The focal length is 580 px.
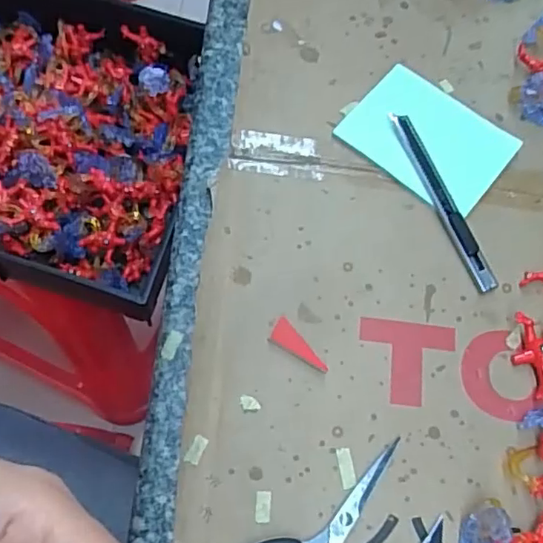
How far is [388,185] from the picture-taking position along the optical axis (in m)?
0.376

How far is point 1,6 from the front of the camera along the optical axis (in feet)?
2.268

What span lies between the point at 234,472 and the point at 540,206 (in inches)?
10.21

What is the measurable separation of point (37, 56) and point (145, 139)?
159 millimetres

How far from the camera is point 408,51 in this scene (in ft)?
1.389

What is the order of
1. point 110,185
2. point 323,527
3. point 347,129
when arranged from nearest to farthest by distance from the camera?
1. point 323,527
2. point 347,129
3. point 110,185

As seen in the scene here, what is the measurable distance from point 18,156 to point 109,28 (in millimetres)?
197

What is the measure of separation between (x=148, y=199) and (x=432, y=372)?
364 mm

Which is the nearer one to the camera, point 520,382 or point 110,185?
point 520,382

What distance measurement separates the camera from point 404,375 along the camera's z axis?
0.330 metres

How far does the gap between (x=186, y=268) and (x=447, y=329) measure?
0.161 m

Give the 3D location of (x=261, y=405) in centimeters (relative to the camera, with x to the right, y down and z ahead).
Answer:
(-0.6, 7.5, 31.4)

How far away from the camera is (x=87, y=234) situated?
0.561 m

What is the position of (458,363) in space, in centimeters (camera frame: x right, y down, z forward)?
(11.0, 5.4, 33.6)

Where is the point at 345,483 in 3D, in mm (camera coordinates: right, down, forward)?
(40, 114, 302)

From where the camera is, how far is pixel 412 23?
1.427ft

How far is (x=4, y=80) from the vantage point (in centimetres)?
63.4

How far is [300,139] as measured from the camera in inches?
14.94

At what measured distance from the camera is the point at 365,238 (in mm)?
360

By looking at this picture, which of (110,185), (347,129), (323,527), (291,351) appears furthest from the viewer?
(110,185)

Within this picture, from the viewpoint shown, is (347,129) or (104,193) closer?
(347,129)

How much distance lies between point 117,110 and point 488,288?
451mm

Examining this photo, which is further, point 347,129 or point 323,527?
point 347,129
